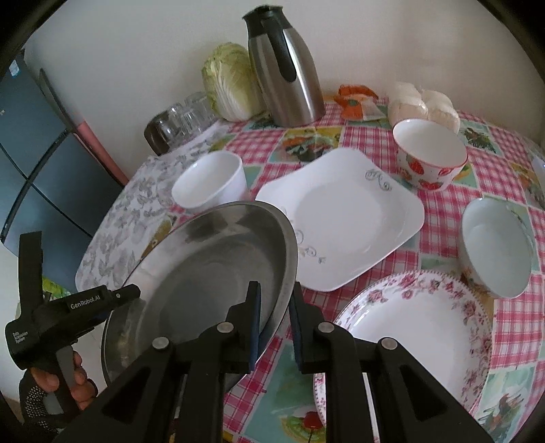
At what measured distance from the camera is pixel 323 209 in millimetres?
256

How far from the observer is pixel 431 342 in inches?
5.35

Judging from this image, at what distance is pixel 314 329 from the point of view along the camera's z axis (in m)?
0.078

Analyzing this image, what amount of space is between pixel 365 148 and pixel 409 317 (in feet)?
0.863

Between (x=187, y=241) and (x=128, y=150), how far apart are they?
3.975 feet

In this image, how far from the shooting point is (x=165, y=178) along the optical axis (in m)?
0.458

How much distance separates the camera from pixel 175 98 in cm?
61.8

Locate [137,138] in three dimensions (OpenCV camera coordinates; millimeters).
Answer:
(-742, -525, 887)

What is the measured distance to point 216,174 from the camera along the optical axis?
13.18 inches

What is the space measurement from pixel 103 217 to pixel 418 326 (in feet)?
5.291

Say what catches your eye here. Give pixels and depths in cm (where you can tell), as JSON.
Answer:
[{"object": "white square plate", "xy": [340, 218], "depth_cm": 24.2}, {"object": "white square bowl", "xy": [211, 181], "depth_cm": 34.0}, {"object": "steel thermos", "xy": [286, 65], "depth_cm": 25.1}, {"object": "strawberry bowl", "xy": [429, 153], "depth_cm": 22.9}, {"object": "pale bowl", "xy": [494, 245]}, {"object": "floral round plate", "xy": [415, 327], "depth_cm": 15.0}]

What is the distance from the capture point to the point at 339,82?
0.423 m

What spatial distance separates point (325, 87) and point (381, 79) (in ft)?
0.521

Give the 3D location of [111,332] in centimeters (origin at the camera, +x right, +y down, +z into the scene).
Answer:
(-18.2, 11.1, 16.4)

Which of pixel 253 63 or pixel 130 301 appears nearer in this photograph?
pixel 130 301

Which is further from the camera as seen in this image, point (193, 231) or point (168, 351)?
point (193, 231)

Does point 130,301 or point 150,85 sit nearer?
point 130,301

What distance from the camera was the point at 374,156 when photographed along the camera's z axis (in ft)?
0.936
